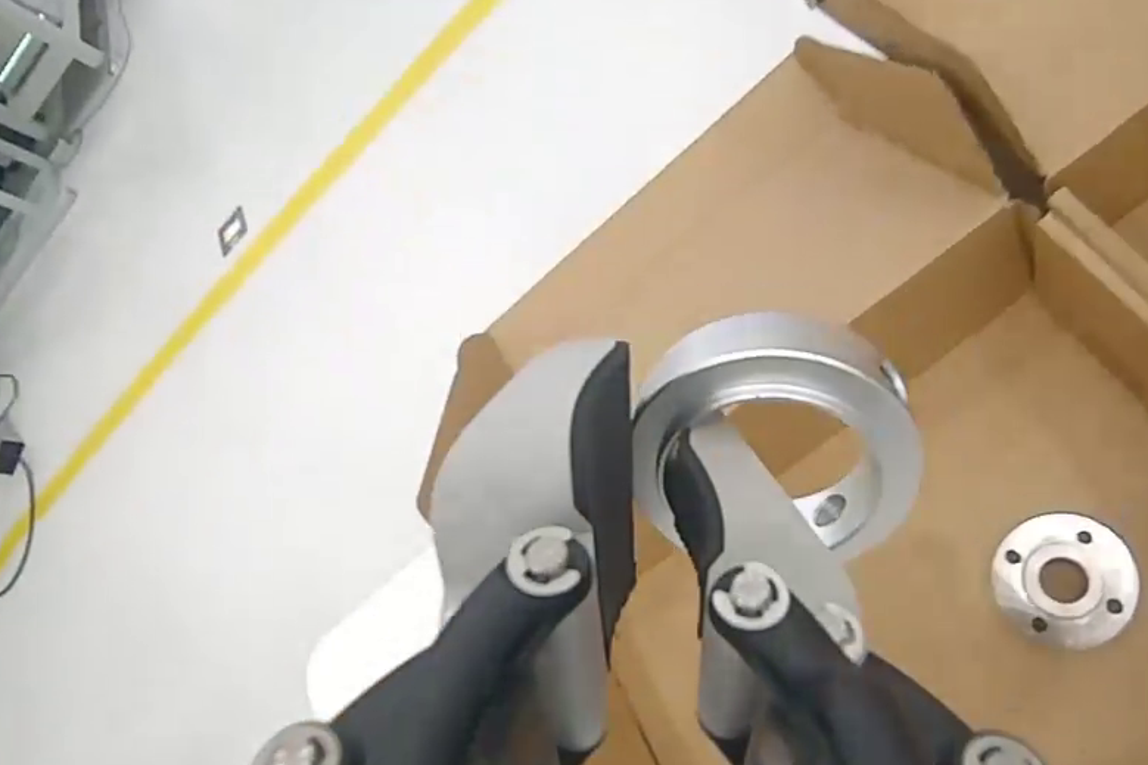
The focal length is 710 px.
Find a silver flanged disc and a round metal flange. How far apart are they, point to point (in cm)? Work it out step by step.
Silver flanged disc: pixel (1063, 580), depth ≈ 29.8 cm
Round metal flange: pixel (762, 357), depth ≈ 10.9 cm
Offset across the image ≈ 17.9 cm
Depth offset = 29.8 − 10.9 = 18.9 cm
Straight-line distance = √(offset across the image² + depth offset²) = √(17.9² + 18.9²) = 26.0 cm
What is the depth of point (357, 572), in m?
1.543
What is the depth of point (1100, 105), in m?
0.281
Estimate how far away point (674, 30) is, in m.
1.428
